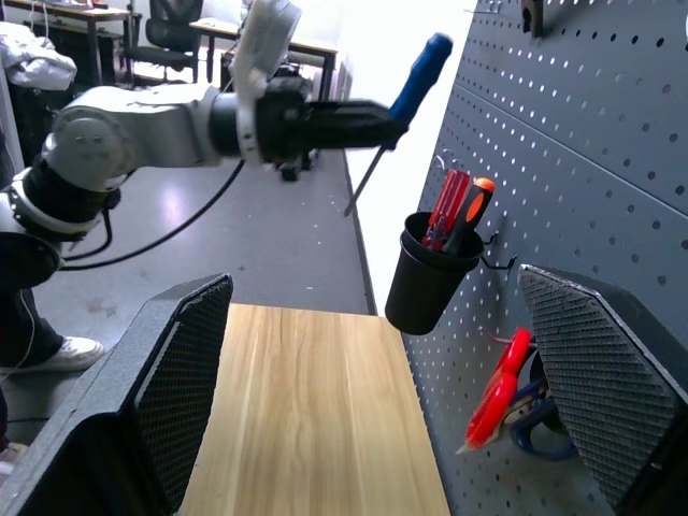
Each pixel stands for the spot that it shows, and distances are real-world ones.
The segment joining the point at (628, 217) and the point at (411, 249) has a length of 7.2 inches.
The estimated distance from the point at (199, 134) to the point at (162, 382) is 10.9 inches.
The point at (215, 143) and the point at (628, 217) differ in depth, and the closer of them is the point at (628, 217).
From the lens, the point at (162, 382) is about 2.6 inches away.
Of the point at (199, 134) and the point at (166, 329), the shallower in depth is the point at (166, 329).
